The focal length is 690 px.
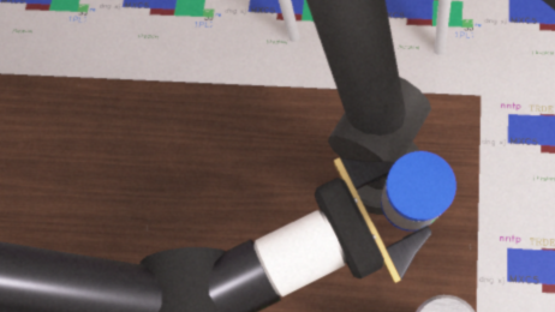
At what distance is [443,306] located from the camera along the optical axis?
0.648m

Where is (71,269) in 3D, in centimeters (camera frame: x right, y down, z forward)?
(-15.5, 8.7, 55.0)

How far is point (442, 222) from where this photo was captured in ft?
2.636

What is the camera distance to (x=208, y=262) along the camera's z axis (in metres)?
0.566

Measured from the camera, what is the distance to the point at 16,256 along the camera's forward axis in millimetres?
547

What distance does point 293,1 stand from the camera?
188.7 cm

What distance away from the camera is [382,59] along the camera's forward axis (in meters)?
0.561

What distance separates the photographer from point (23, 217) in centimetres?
89.4

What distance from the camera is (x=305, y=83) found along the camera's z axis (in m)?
1.787

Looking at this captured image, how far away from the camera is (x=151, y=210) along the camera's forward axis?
0.870m

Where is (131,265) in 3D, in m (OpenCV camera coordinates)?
(-0.115, 0.088, 0.570)
